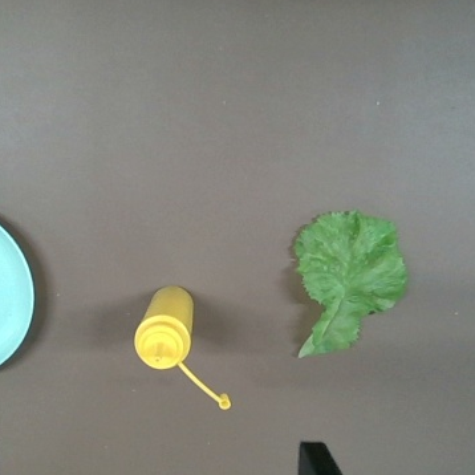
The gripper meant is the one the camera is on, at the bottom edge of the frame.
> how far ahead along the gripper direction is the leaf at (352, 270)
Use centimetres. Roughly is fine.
About 39 cm
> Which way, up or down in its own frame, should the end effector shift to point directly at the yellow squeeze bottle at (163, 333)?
Down
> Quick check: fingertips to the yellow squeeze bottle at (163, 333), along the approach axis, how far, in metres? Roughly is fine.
About 0.26 m
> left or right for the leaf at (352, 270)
Right
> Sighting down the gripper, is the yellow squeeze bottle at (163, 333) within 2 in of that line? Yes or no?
Yes
